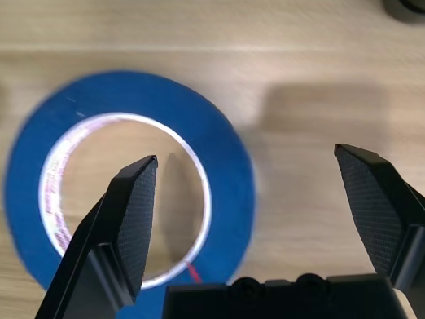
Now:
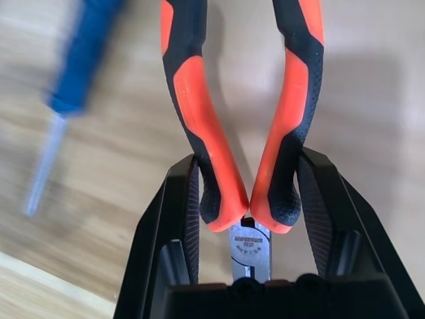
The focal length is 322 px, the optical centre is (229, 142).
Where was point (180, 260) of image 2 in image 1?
on the gripper
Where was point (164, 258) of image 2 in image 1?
on the gripper
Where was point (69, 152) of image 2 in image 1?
out of view
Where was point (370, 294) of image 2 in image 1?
on the gripper
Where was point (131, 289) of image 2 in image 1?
on the gripper
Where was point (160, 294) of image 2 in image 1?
on the gripper
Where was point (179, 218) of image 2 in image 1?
on the gripper
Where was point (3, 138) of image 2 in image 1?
out of view
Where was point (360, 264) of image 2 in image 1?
on the gripper
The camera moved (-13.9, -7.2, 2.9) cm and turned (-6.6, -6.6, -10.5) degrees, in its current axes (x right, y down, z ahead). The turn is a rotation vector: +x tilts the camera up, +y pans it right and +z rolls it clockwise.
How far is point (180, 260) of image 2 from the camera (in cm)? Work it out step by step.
Match in image 1: it moves with the camera, so can't triangulate
Depth ~ 8.3 cm
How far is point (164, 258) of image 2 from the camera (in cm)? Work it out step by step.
Match in image 1: it moves with the camera, so can't triangulate
Depth ~ 7.9 cm
